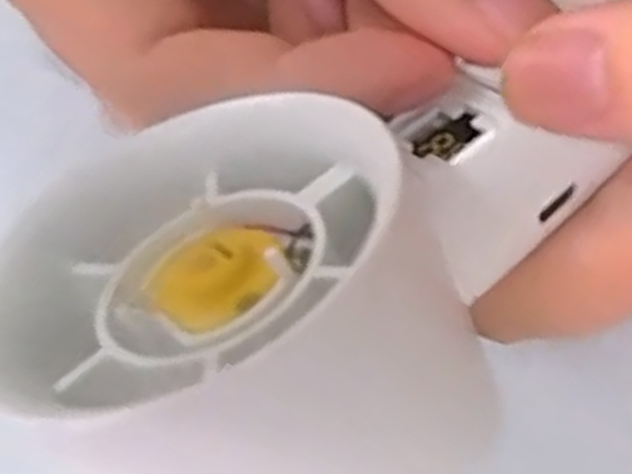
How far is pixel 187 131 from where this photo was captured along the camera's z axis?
153 millimetres

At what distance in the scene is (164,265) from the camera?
14.0 centimetres

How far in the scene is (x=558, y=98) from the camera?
136 millimetres

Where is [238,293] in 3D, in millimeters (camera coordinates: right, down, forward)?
(-9, 7, 131)

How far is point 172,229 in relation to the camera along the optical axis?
0.146m

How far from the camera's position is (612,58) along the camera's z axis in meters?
0.128

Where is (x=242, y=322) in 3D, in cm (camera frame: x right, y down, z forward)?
(-0.8, 1.1, 12.7)

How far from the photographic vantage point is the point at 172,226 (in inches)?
5.78

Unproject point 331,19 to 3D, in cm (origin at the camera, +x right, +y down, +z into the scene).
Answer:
(0.3, -4.2, 18.5)

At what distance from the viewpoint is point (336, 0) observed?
0.185 metres

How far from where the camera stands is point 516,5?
0.145 m

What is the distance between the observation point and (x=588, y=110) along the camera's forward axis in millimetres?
133
